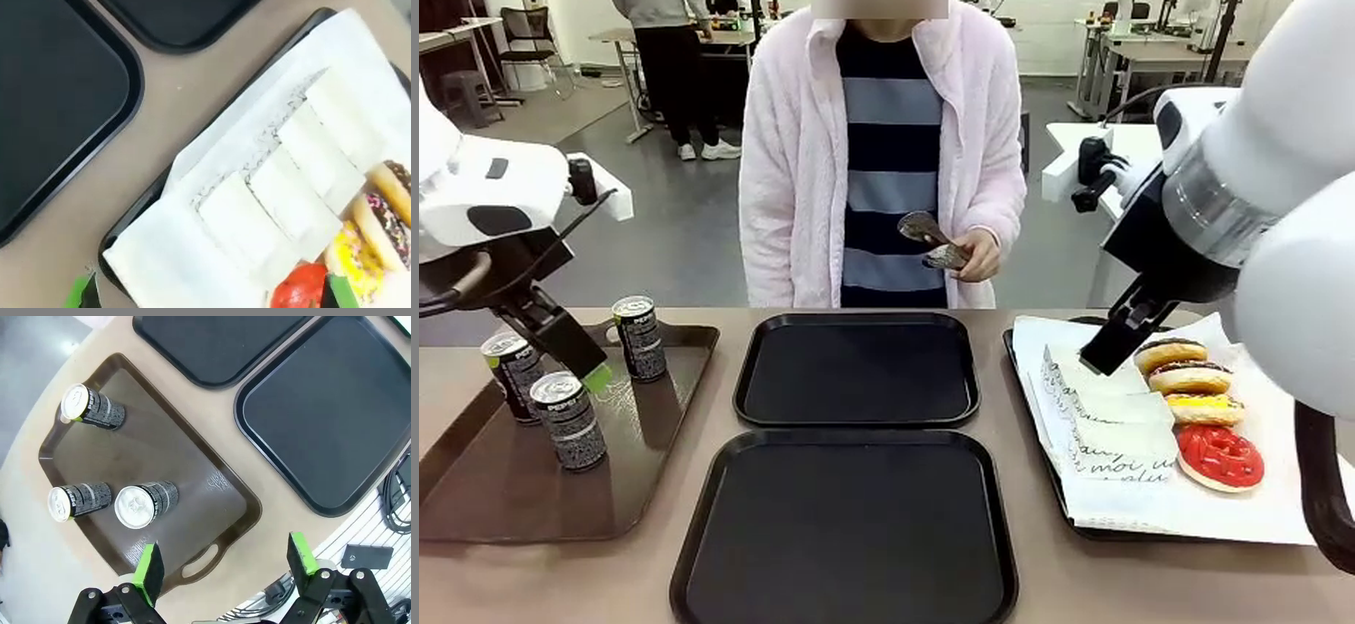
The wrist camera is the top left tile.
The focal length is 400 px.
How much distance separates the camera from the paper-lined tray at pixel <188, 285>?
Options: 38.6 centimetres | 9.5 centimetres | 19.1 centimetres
38.6 centimetres
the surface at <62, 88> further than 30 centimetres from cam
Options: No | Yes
Yes
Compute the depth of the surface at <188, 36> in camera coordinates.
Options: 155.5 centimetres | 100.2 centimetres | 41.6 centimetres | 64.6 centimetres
41.6 centimetres
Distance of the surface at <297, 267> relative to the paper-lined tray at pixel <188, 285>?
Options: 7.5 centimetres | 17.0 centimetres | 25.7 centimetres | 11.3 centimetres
11.3 centimetres
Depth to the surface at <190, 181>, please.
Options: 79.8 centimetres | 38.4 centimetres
38.4 centimetres
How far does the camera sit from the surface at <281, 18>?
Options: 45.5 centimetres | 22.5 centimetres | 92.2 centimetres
45.5 centimetres
